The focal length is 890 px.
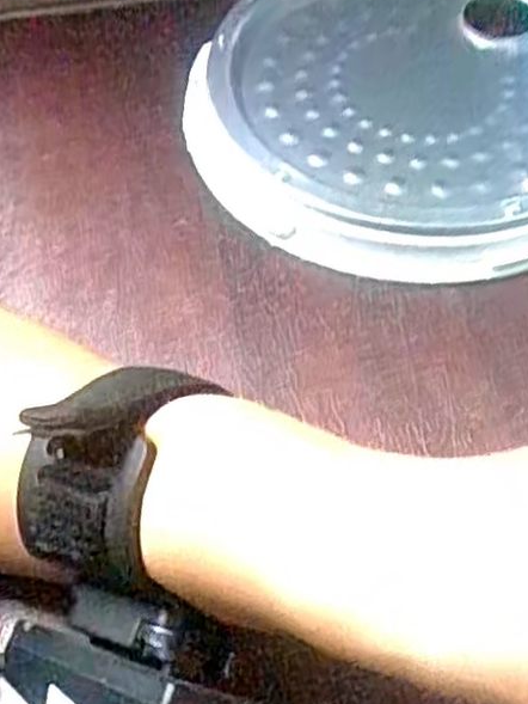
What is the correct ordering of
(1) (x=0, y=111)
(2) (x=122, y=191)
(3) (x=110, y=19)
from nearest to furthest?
(2) (x=122, y=191) → (1) (x=0, y=111) → (3) (x=110, y=19)

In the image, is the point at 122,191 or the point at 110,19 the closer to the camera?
the point at 122,191

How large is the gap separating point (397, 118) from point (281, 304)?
4.10 inches

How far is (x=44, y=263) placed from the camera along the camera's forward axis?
0.368m

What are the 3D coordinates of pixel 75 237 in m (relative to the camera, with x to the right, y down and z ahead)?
(-0.077, -0.047, 0.376)

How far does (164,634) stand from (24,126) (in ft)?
0.937

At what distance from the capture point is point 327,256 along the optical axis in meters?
0.361

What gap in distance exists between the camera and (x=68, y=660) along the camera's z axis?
0.214 m

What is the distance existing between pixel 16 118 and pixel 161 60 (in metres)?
0.156

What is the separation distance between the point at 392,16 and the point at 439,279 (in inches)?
6.18

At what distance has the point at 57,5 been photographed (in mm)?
491

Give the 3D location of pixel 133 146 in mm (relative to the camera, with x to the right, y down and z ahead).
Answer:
(-58, -91, 410)

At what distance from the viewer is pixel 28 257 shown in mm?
371

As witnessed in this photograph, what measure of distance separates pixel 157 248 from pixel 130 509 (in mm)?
197

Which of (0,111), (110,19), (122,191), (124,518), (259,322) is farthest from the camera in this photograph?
(110,19)

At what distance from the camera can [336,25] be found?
1.414 ft

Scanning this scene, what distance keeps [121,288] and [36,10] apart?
0.691 ft

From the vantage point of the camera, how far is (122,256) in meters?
0.372

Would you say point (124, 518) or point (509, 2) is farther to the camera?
point (509, 2)

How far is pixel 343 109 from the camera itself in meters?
0.391

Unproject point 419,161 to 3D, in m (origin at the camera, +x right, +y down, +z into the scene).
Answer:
(0.065, -0.078, 0.372)

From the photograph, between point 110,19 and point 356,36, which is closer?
point 356,36

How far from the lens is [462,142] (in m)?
0.376
